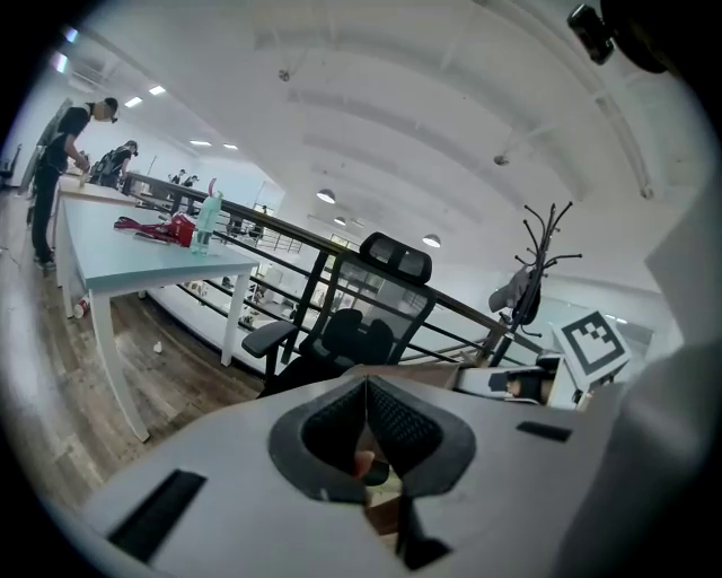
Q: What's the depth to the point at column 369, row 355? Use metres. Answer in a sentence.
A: The point at column 369, row 355 sits about 0.761 meters away.
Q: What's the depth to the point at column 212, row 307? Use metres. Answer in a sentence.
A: The point at column 212, row 307 sits about 1.063 meters away.
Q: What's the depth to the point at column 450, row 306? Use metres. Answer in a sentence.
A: The point at column 450, row 306 sits about 1.038 meters away.
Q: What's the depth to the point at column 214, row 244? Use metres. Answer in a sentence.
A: The point at column 214, row 244 sits about 0.755 meters away.
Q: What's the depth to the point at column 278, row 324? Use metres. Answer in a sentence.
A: The point at column 278, row 324 sits about 0.574 meters away.
